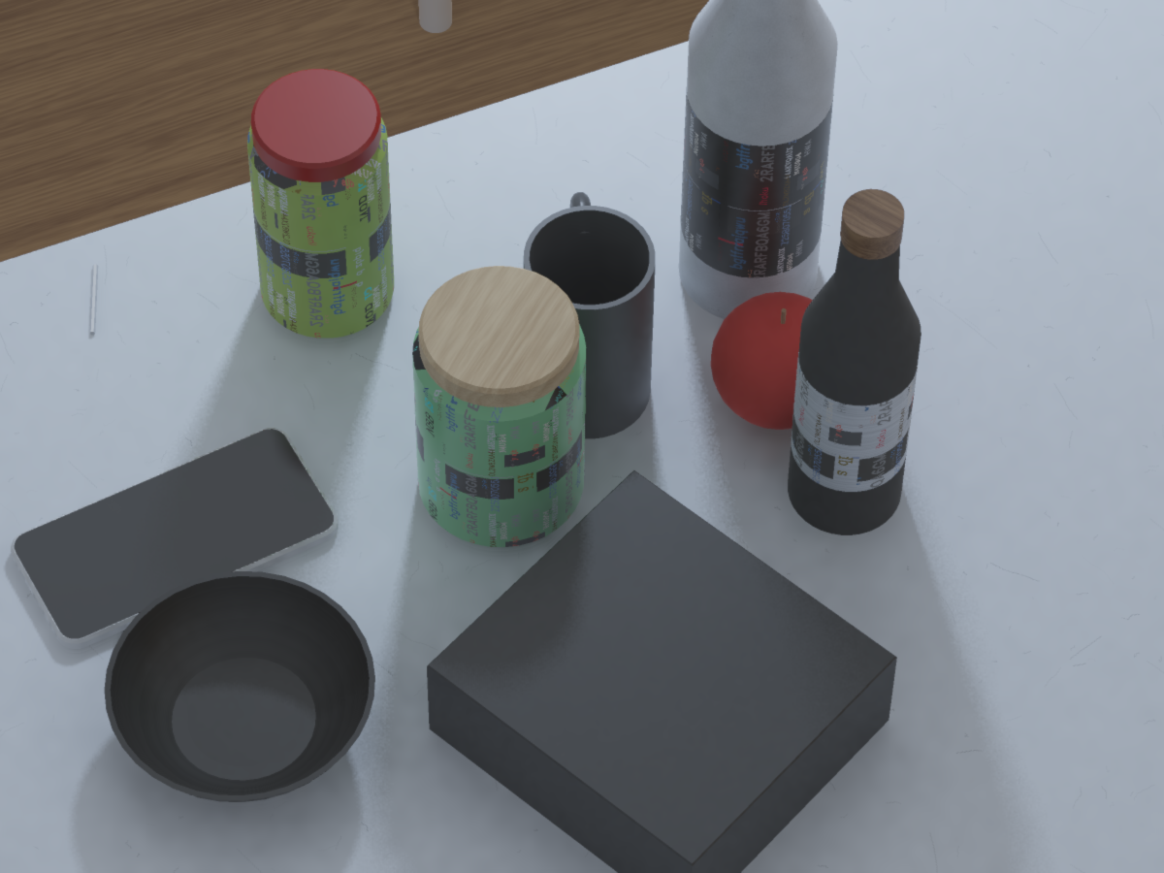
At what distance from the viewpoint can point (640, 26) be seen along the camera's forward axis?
3.494 meters

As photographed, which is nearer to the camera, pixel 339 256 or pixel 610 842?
pixel 610 842

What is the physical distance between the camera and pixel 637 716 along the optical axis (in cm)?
200.5

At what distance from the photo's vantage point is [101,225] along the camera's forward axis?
11.038 feet

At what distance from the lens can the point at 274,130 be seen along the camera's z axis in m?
2.105

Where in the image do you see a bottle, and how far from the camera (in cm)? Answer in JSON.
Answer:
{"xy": [856, 377], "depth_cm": 202.9}

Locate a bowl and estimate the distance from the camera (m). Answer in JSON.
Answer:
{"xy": [240, 686], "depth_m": 2.080}

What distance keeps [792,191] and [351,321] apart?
0.818 ft

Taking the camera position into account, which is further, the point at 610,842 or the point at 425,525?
the point at 425,525

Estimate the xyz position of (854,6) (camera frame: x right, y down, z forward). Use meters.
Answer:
(0.156, -0.246, 2.354)

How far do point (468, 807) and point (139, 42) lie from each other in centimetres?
155.9

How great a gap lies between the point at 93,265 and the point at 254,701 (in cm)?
29.7

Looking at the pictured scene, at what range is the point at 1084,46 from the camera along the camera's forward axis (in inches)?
92.06

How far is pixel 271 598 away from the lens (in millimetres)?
2084

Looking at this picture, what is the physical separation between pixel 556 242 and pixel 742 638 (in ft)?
0.802

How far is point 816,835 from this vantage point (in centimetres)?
203.7

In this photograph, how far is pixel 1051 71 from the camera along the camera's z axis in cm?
232.7

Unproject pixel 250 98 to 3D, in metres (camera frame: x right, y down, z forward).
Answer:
(-0.278, -0.283, 3.444)
